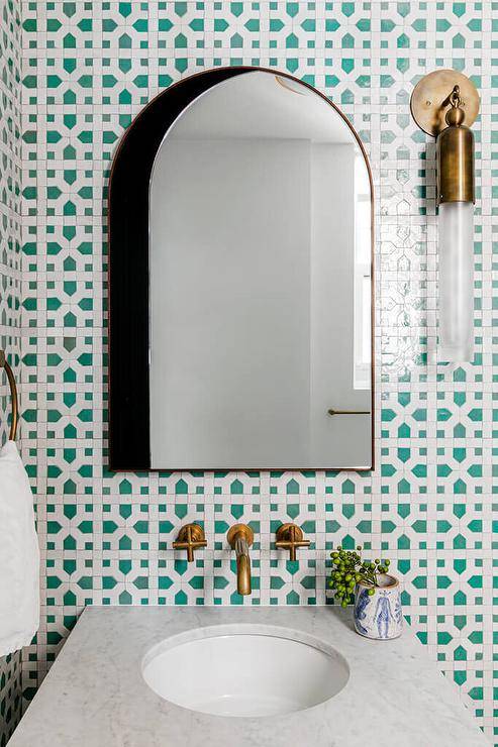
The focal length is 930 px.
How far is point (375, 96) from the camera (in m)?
1.794
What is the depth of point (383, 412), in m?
1.802
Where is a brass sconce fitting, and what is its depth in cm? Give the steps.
Position in the image: (450, 128)
Opposite edges: (440, 70), (460, 201)
Size in pixels = sqrt((460 - 440)^2 + (201 - 70)^2) = 133 px
Real size: about 25.0 cm
Distance = focal length * real size / size in pixels = 930 * 25.0 / 133 = 174.8 cm
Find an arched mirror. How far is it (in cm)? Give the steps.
Position in the image: (239, 280)
Opposite edges: (239, 68), (242, 467)
Size in pixels = sqrt((242 - 239)^2 + (467 - 68)^2) = 399 px
Real size: about 76.4 cm
Distance = focal length * real size / size in pixels = 930 * 76.4 / 399 = 178.1 cm
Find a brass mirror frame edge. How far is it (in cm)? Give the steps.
Position in the image: (371, 271)
Opposite edges: (250, 68), (277, 470)
Size in pixels = sqrt((277 - 250)^2 + (470 - 68)^2) = 403 px
Real size: about 76.7 cm
Distance = focal length * real size / size in pixels = 930 * 76.7 / 403 = 177.0 cm
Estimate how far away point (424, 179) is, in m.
1.800
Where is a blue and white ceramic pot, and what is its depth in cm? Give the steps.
Position in the image: (379, 609)
Opposite edges: (376, 639), (383, 573)
Size in pixels = sqrt((383 - 376)^2 + (639 - 573)^2) = 66 px
Real size: about 11.7 cm
Distance = focal length * real size / size in pixels = 930 * 11.7 / 66 = 164.9 cm
